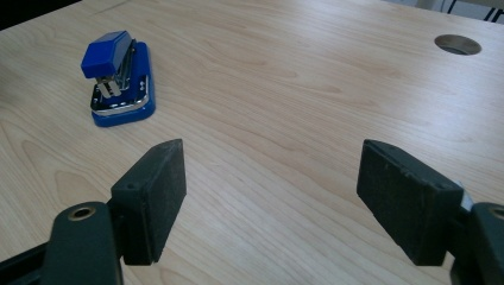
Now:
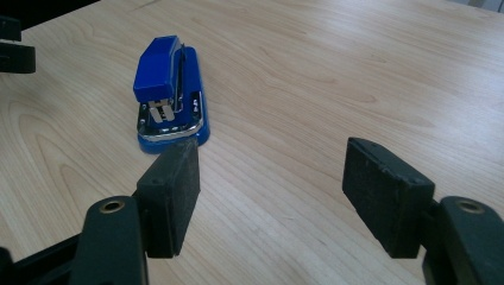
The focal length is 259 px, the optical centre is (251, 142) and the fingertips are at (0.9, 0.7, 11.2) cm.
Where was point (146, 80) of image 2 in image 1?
[92, 59]
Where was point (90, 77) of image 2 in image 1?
[51, 72]
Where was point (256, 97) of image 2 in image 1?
[197, 79]
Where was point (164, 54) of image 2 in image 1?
[110, 41]
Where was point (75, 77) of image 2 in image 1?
[37, 72]
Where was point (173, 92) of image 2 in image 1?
[119, 72]
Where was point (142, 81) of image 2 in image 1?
[88, 60]
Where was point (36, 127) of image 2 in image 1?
[1, 114]
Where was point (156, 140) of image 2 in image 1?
[108, 114]
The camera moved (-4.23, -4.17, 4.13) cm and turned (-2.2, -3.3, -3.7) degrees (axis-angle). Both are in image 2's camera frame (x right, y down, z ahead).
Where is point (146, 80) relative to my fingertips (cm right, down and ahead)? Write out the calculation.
In image 1: (92, 59)
Lens distortion: small
Corrected for the turn = (92, 59) rotated by (2.2, 3.3, 3.7) degrees = (116, 41)
Parallax in y = 41 - 80 = -39 px
Pixels from centre = 41 - 142 = -101 px
Depth = (focal length · move down - pixels from centre · move ahead) / parallax = (259 · (-4.17) - (-101) · 4.13) / (-39) = (-1080.03 - (-417.13)) / (-39) = -662.9 / (-39) = 17.0 cm
Right of the camera = (x - centre x) · depth / focal length = (146 - 251) · 17.0 / 259 = -6.9 cm
Down from the camera = (y - centre y) · depth / focal length = (80 - 142) · 17.0 / 259 = -4.1 cm
From the fingertips = (right, down, depth) - fingertips = (-6.9, -4.1, 17.0) - (0.9, 0.7, 11.2) = (-7.8, -4.8, 5.8) cm
Would the fingertips close on that exact spot? no
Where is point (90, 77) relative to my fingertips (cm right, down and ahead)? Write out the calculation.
In image 1: (51, 72)
Lens distortion: small
Corrected for the turn = (51, 72) rotated by (2.2, 3.3, 3.7) degrees = (77, 52)
Parallax in y = 52 - 77 = -25 px
Pixels from centre = 52 - 142 = -90 px
Depth = (focal length · move down - pixels from centre · move ahead) / parallax = (259 · (-4.17) - (-90) · 4.13) / (-25) = (-1080.03 - (-371.7)) / (-25) = -708.33 / (-25) = 28.3 cm
Right of the camera = (x - centre x) · depth / focal length = (90 - 251) · 28.3 / 259 = -17.6 cm
Down from the camera = (y - centre y) · depth / focal length = (77 - 142) · 28.3 / 259 = -7.1 cm
From the fingertips = (right, down, depth) - fingertips = (-17.6, -7.1, 28.3) - (0.9, 0.7, 11.2) = (-18.5, -7.8, 17.1) cm
Would the fingertips close on that exact spot? no
